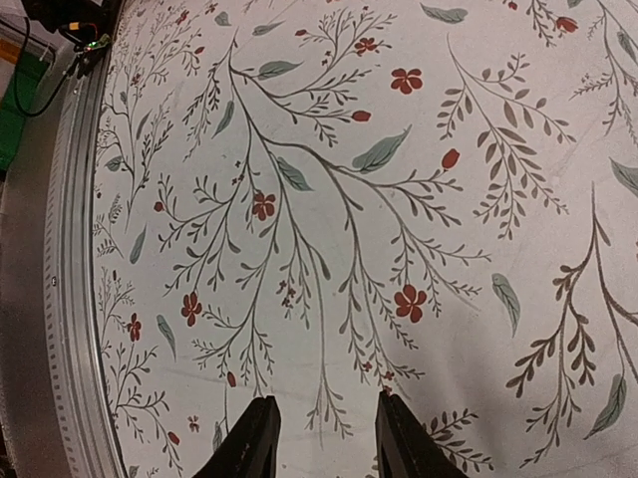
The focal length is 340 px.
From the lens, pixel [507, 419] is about 104 millimeters away.
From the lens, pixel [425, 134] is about 141 millimeters away.
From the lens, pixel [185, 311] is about 185 millimeters away.
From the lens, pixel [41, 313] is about 293 millimeters away.
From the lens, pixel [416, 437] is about 67 millimeters away.
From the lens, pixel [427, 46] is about 149 millimeters away.
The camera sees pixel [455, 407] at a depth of 114 millimeters.
